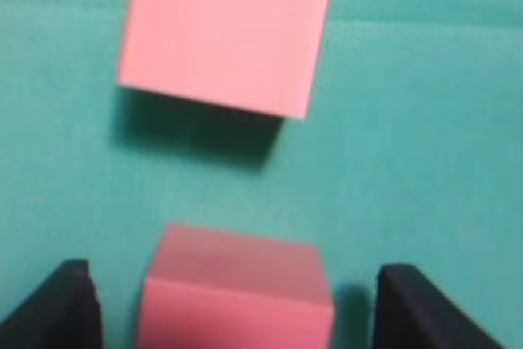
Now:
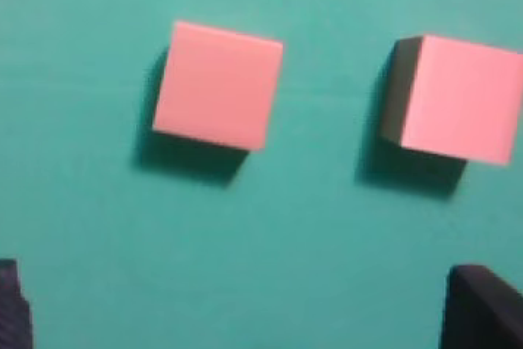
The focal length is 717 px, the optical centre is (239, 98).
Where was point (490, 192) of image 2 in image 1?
[334, 159]
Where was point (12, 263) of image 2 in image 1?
on the gripper
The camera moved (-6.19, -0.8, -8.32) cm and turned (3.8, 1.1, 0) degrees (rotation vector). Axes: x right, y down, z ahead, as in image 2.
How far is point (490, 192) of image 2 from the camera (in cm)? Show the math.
Same point in image 1: (334, 159)
Lens distortion: small
With the camera's turn undone = (334, 159) rotated by (-3.8, -1.1, 0) degrees = (321, 207)
Disparity in x = 321 - 490 = -169 px
Pixels from centre = 321 - 239 = 82 px
Depth = (focal length · move right - pixels from centre · move ahead) / disparity = (717 · (-6.19) - 82 · (-8.32)) / (-169) = (-4438.23 - (-682.24)) / (-169) = -3755.99 / (-169) = 22.2 cm
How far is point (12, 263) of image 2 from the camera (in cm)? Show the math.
Same point in image 1: it moves with the camera, so can't triangulate
Depth ≈ 11.2 cm
